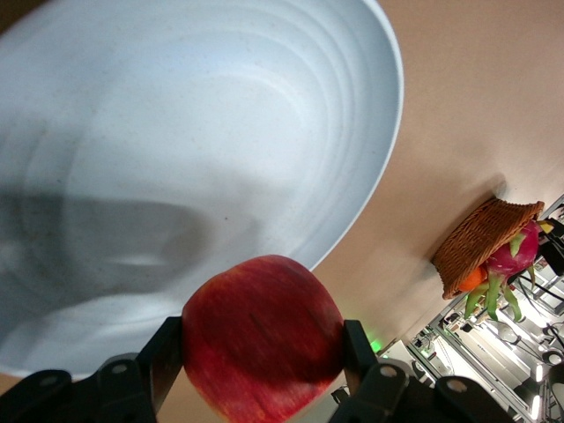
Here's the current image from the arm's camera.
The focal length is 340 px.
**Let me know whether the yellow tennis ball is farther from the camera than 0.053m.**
I can't spot any yellow tennis ball.

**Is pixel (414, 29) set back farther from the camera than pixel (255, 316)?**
Yep.

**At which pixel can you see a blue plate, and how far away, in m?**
(203, 149), 0.142m

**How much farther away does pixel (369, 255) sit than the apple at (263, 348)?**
Around 0.270m deeper.

